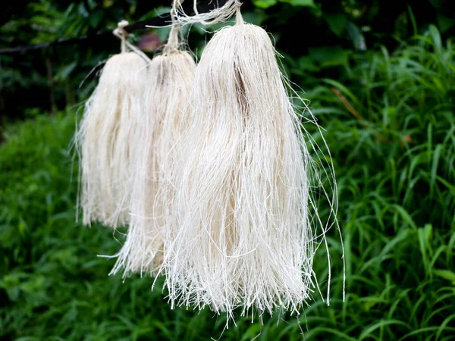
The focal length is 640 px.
Estimate the distance from the camera to the bundle of white bamboo fibers seen at 241,186. [centimeters] A rough figure will do. 66
Give me the depth of the hanging white fiber bundle seen at 156,158. [centimeters] A rough figure will do. 80
At what distance from the camera does pixel 208,169 appear (centimeters)? A rough figure will do. 66
From this vantage point, how far off is pixel 170,117 (centimeters)? A rough figure will do. 77
Measure the bundle of white bamboo fibers seen at 241,186 to pixel 208,169, straight line. [centimeters] A rough figure will do. 4
36 cm — is pixel 136,264 closer than that to the camera? True or false? False.
